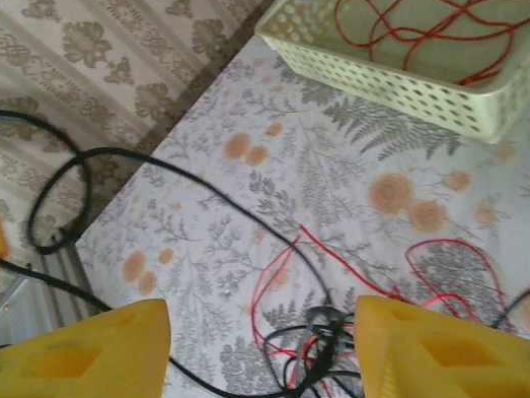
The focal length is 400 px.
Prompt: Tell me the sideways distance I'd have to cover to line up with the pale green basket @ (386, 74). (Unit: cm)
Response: right by 11.3 cm

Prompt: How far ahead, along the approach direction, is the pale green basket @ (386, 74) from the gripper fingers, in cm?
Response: 27.3 cm

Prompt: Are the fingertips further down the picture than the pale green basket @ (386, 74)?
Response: yes

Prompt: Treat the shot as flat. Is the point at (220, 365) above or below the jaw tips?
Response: below

